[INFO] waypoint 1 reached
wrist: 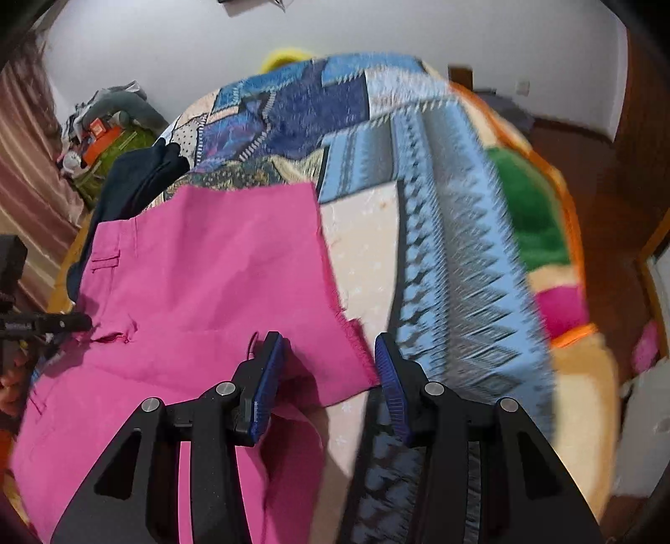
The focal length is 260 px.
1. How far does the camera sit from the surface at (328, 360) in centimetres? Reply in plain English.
It's about 12.4 cm away.
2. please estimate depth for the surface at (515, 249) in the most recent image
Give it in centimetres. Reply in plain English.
Maybe 14.3 cm.
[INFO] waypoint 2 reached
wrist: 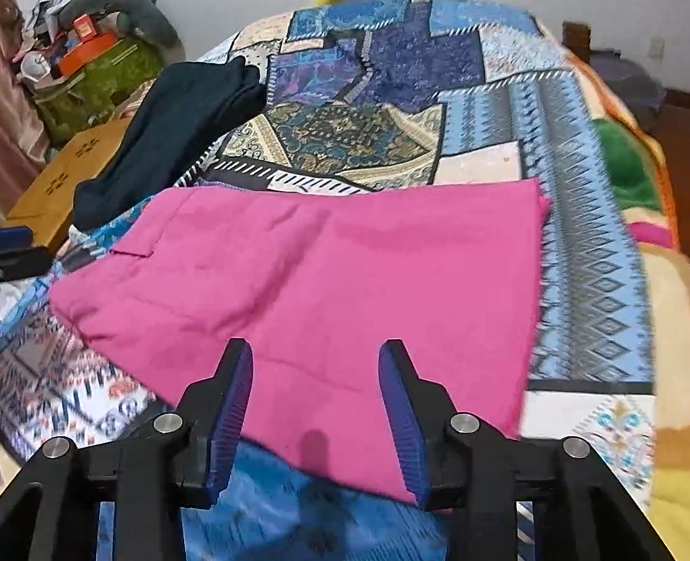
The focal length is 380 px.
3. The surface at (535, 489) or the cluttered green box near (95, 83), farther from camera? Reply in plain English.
The cluttered green box near (95, 83).
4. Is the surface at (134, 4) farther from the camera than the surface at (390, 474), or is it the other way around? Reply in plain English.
The more distant is the surface at (134, 4).
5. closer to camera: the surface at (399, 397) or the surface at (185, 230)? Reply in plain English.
The surface at (399, 397) is closest.
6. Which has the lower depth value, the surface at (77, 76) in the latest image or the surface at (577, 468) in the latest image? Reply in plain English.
The surface at (577, 468) in the latest image is closest.
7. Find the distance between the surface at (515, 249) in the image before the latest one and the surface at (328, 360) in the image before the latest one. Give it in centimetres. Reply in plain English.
Close to 14.3 cm.
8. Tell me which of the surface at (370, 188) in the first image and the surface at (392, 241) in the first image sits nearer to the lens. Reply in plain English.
The surface at (392, 241) in the first image is closer.
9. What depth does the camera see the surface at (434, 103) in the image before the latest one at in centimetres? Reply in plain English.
It's 24.5 cm away.
